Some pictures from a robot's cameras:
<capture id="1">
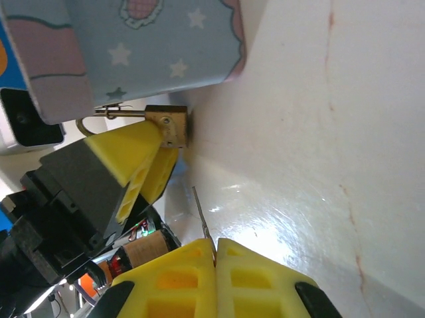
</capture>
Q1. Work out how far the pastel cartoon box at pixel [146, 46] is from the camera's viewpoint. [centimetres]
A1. roughly 8.7 cm

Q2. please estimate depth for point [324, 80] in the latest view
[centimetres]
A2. roughly 7.4 cm

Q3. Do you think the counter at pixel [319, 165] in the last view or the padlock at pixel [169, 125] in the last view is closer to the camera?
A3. the counter

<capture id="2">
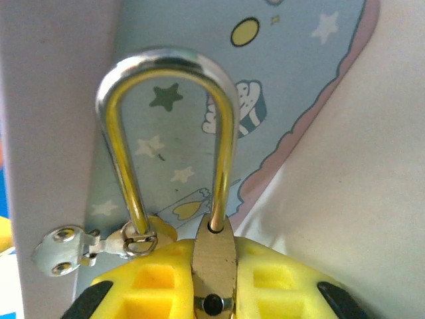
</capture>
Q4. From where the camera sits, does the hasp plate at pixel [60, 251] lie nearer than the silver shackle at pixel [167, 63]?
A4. no

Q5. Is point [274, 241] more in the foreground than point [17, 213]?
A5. no

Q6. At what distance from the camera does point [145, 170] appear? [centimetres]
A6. roughly 7.7 cm

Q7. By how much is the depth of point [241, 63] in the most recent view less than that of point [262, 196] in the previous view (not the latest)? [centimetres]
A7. 6.1 cm

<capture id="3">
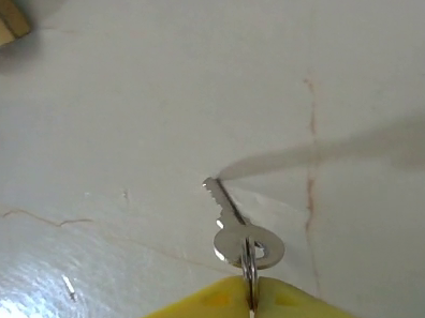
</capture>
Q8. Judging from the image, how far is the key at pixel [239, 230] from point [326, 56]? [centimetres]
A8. roughly 4.6 cm

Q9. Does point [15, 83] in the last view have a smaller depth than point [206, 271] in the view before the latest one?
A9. no

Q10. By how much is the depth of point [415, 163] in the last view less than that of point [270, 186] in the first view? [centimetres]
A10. 2.6 cm

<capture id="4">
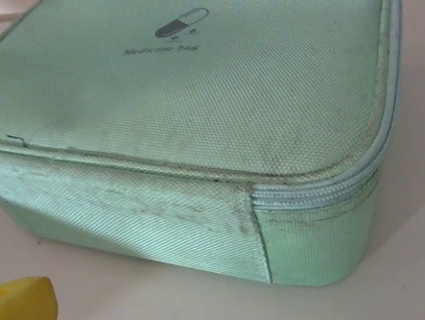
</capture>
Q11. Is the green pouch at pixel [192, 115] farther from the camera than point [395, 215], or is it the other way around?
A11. point [395, 215]

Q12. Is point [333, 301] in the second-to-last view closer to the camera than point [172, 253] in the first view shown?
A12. no

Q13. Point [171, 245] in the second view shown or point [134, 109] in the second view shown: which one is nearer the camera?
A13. point [134, 109] in the second view shown

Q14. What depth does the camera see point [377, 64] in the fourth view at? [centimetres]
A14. roughly 16.9 cm

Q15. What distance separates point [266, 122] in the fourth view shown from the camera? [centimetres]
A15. roughly 16.1 cm

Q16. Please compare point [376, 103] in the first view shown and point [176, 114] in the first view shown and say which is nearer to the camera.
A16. point [376, 103] in the first view shown

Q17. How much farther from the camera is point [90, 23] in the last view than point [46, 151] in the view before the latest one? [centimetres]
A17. 11.2 cm

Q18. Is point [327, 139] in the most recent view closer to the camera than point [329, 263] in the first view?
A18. no

